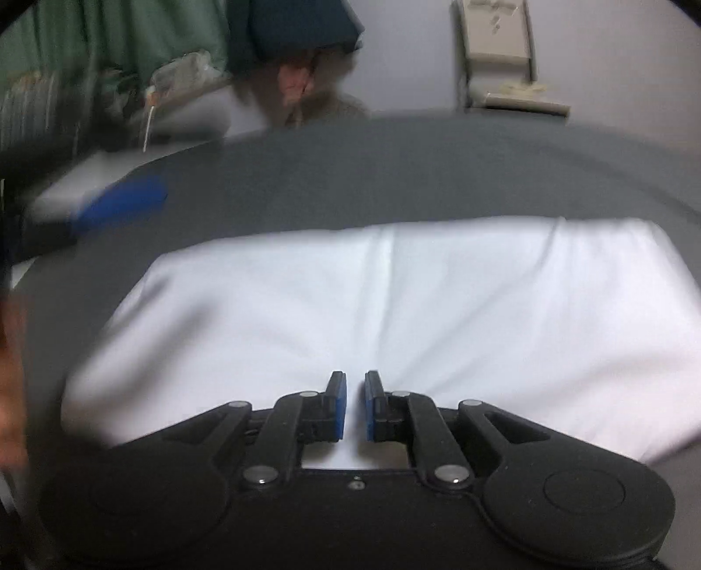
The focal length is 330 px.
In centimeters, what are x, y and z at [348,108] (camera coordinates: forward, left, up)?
(151.1, 2.6, 100.9)

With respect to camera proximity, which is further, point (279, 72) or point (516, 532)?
point (279, 72)

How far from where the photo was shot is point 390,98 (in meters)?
1.464

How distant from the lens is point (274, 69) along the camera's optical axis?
1083mm

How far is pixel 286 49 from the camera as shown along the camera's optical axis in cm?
100.0

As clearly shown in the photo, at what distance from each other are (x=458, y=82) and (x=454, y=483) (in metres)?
1.814

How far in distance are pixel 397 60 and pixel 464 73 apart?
1.128ft

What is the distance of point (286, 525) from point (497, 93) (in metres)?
1.766

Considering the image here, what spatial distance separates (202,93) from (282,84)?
340 millimetres

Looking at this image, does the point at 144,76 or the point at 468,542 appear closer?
the point at 468,542

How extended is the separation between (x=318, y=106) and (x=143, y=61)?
939 mm

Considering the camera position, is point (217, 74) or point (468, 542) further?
point (217, 74)

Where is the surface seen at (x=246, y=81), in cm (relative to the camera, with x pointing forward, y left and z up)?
(108.7, 44.7, 91.0)

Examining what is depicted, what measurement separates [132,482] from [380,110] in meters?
1.805

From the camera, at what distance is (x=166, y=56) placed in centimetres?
88.8

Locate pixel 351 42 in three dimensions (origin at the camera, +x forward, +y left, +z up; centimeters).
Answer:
(110.3, 1.0, 112.2)

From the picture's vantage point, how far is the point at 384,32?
3.962 ft

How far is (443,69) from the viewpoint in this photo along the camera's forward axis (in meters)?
1.315

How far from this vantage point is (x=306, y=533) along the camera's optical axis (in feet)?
0.148

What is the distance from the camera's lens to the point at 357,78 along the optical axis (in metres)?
1.395

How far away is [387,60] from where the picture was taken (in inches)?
51.82
